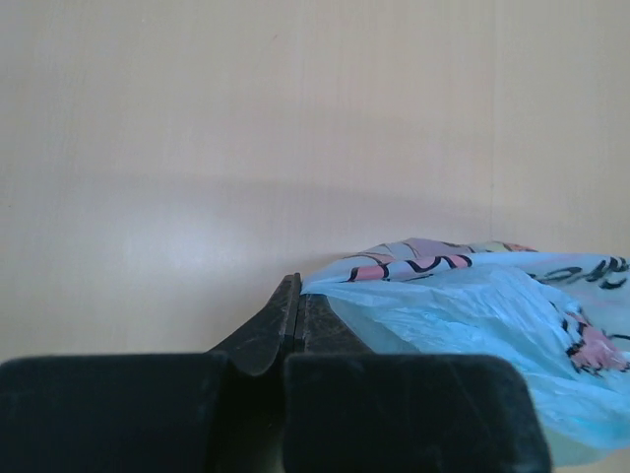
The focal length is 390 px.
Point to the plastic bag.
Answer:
(472, 296)

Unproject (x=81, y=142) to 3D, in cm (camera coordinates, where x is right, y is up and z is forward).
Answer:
(-17.3, 7.2, 29.3)

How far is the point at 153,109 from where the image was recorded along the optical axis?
307mm

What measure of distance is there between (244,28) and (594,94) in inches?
14.31

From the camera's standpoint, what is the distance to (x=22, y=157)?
11.18 inches

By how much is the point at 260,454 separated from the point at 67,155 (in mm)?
302

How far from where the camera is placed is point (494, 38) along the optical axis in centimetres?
38.4

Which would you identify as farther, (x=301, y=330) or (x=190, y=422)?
(x=301, y=330)

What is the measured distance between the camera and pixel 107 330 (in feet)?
0.91

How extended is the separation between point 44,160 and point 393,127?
0.28 metres

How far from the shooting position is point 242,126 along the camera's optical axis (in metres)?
0.32

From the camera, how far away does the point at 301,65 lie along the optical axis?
13.30 inches

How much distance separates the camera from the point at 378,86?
0.35m

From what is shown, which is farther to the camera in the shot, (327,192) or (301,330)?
(327,192)

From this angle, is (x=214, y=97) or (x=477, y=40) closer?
(x=214, y=97)

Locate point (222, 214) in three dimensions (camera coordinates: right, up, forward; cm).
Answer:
(-6.8, 1.9, 30.5)

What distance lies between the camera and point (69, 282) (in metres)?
0.28

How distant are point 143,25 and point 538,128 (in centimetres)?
37.6
